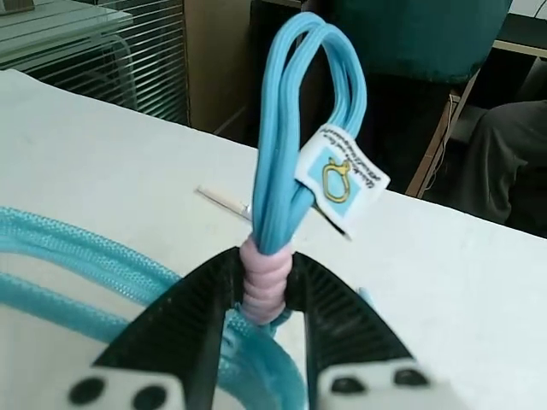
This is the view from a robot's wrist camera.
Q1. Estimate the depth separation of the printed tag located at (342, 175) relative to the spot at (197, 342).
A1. 1.8 in

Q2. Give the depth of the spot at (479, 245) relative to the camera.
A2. 16.4 in

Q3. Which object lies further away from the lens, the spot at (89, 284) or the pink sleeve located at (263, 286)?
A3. The spot at (89, 284)

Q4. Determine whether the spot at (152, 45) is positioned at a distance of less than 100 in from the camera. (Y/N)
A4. Y

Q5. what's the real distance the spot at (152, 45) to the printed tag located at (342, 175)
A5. 45.0 in

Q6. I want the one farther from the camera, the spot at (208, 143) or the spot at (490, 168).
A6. The spot at (490, 168)

